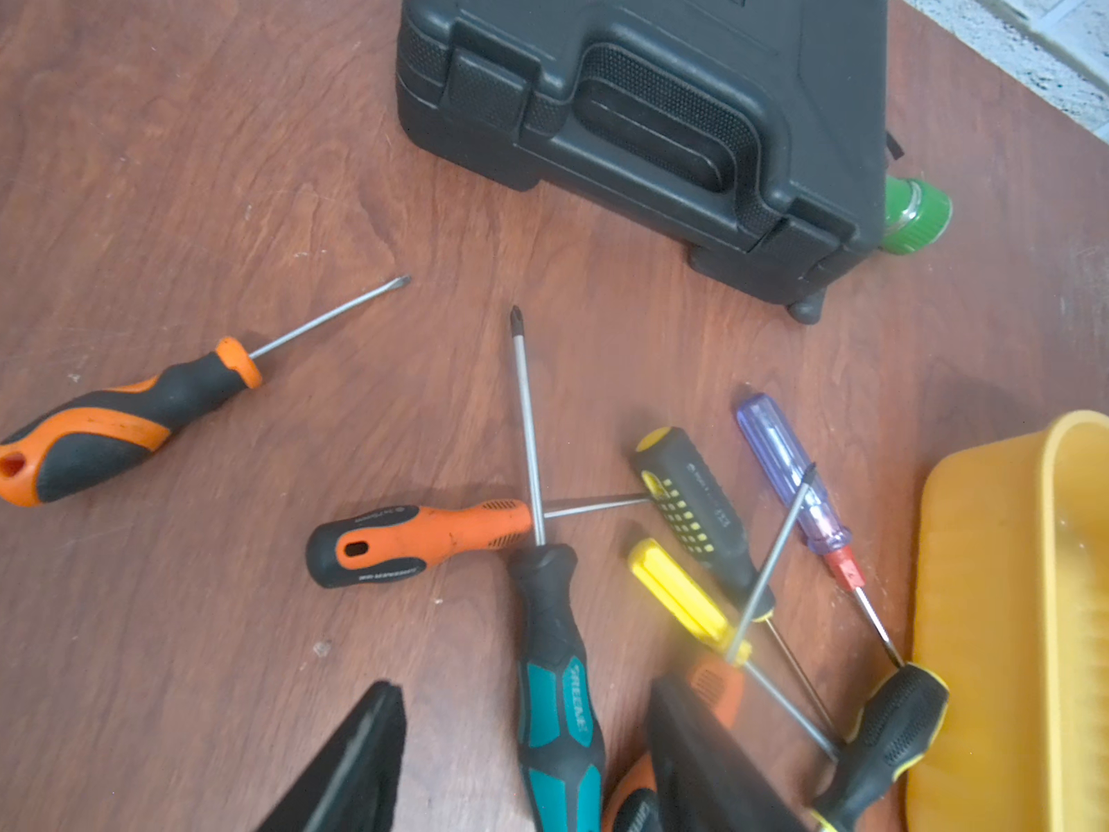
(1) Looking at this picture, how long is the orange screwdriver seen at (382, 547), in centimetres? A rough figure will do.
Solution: Estimated 8 centimeters.
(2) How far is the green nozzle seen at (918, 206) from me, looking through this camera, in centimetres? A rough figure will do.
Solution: About 28 centimeters.
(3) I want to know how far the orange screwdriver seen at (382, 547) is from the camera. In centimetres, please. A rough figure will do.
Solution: Estimated at 17 centimeters.
